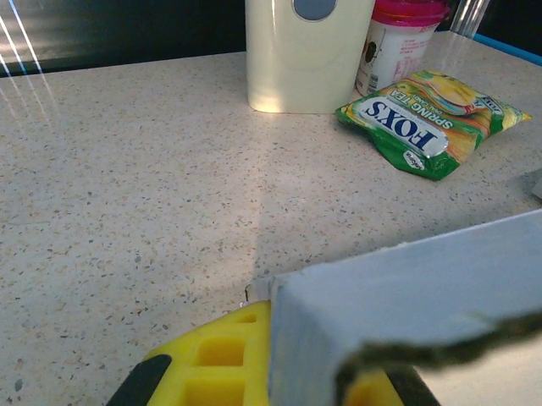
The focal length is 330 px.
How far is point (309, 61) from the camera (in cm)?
33.0
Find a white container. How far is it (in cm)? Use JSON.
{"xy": [303, 42], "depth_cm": 31.7}
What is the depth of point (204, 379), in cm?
5.7
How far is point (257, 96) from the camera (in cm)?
36.3
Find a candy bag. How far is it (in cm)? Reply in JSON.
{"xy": [426, 122], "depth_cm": 31.6}
